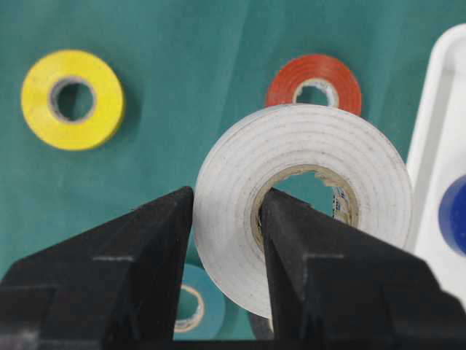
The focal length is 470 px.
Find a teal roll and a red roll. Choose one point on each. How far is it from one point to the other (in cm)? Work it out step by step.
Teal roll: at (204, 324), depth ≈ 37.5 cm
Red roll: at (322, 72), depth ≈ 36.1 cm
Offset across the image ≈ 21.6 cm
Depth offset = 37.5 - 36.1 = 1.4 cm
Straight-line distance = √(offset across the image² + depth offset²) = √(21.6² + 1.4²) = 21.6 cm
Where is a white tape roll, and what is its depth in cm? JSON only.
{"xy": [282, 141], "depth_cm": 15.0}
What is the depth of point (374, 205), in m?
0.152
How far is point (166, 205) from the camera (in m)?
0.128
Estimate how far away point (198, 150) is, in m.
0.375
